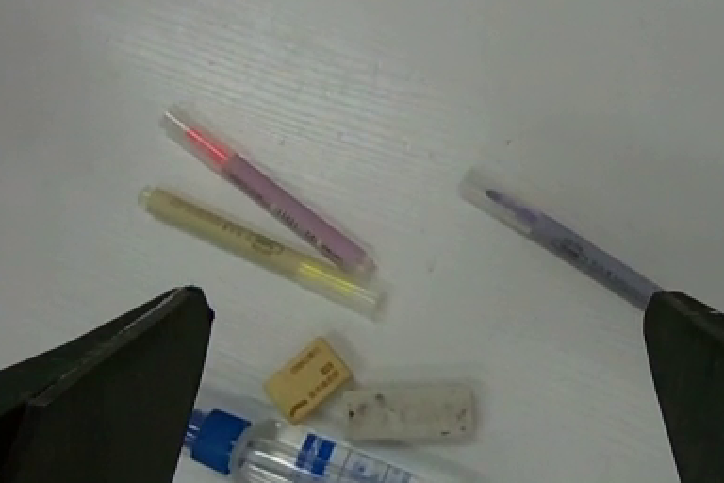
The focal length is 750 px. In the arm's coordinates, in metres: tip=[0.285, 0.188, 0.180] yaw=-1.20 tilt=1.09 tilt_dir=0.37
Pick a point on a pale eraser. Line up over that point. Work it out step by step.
Pale eraser: pixel (413, 410)
Going straight down, the gripper lands at: (431, 348)
Error right in the picture ≈ -0.008 m
Error up in the picture ≈ -0.026 m
Picture right, in the arm's axes = (cos(yaw), sin(yaw)) = (cos(-1.20), sin(-1.20)) = (0.362, -0.932)
Picture up, in the arm's axes = (-sin(yaw), cos(yaw)) = (0.932, 0.362)
Move = error right * picture right + error up * picture up = -0.008 * (0.362, -0.932) + (-0.026) * (0.932, 0.362) = (-0.027, -0.002) m
Target = tip + move = (0.285, 0.188) + (-0.027, -0.002) = (0.258, 0.186) m
Length of the move = sqrt((-0.027)^2 + (-0.002)^2) = 0.027 m
Lined up already (within 0.02 m)? 0.027 >= 0.02, so no
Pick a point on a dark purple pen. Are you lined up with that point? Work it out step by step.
Dark purple pen: pixel (560, 248)
Going straight down, the gripper lands at: (431, 348)
Error right in the picture ≈ 0.058 m
Error up in the picture ≈ 0.043 m
Picture right, in the arm's axes = (cos(yaw), sin(yaw)) = (cos(-1.20), sin(-1.20)) = (0.362, -0.932)
Picture up, in the arm's axes = (-sin(yaw), cos(yaw)) = (0.932, 0.362)
Move = error right * picture right + error up * picture up = 0.058 * (0.362, -0.932) + 0.043 * (0.932, 0.362) = (0.061, -0.038) m
Target = tip + move = (0.285, 0.188) + (0.061, -0.038) = (0.346, 0.150) m
Length of the move = sqrt(0.061^2 + (-0.038)^2) = 0.072 m
Lined up (within 0.02 m)? 0.072 >= 0.02, so no
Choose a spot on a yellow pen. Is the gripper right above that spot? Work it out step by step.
Yellow pen: pixel (261, 248)
Going straight down, the gripper lands at: (431, 348)
Error right in the picture ≈ -0.074 m
Error up in the picture ≈ 0.043 m
Picture right, in the arm's axes = (cos(yaw), sin(yaw)) = (cos(-1.20), sin(-1.20)) = (0.362, -0.932)
Picture up, in the arm's axes = (-sin(yaw), cos(yaw)) = (0.932, 0.362)
Move = error right * picture right + error up * picture up = -0.074 * (0.362, -0.932) + 0.043 * (0.932, 0.362) = (0.013, 0.085) m
Target = tip + move = (0.285, 0.188) + (0.013, 0.085) = (0.298, 0.273) m
Length of the move = sqrt(0.013^2 + 0.085^2) = 0.086 m
Lined up (within 0.02 m)? 0.086 >= 0.02, so no
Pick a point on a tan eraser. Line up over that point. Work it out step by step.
Tan eraser: pixel (310, 372)
Going straight down, the gripper lands at: (431, 348)
Error right in the picture ≈ -0.050 m
Error up in the picture ≈ -0.011 m
Picture right, in the arm's axes = (cos(yaw), sin(yaw)) = (cos(-1.20), sin(-1.20)) = (0.362, -0.932)
Picture up, in the arm's axes = (-sin(yaw), cos(yaw)) = (0.932, 0.362)
Move = error right * picture right + error up * picture up = -0.050 * (0.362, -0.932) + (-0.011) * (0.932, 0.362) = (-0.028, 0.043) m
Target = tip + move = (0.285, 0.188) + (-0.028, 0.043) = (0.257, 0.231) m
Length of the move = sqrt((-0.028)^2 + 0.043^2) = 0.051 m
Lined up already (within 0.02 m)? 0.051 >= 0.02, so no
